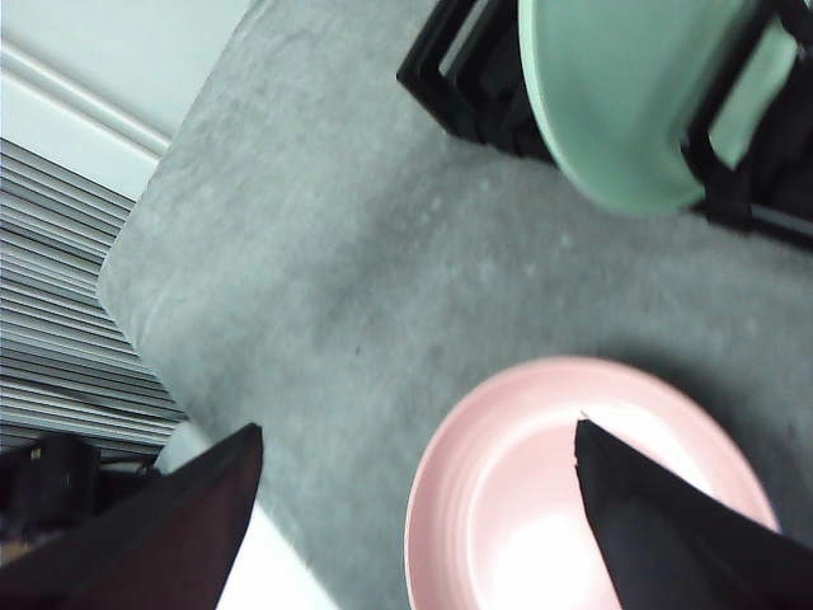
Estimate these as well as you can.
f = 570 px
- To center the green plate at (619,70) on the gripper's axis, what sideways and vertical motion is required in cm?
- Right 10.0 centimetres, up 7.6 centimetres
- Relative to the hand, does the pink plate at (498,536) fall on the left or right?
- Right
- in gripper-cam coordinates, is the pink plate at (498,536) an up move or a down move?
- Down
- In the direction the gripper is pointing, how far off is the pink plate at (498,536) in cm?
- 16.9 centimetres
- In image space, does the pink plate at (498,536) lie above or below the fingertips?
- Below
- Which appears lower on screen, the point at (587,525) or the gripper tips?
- The point at (587,525)
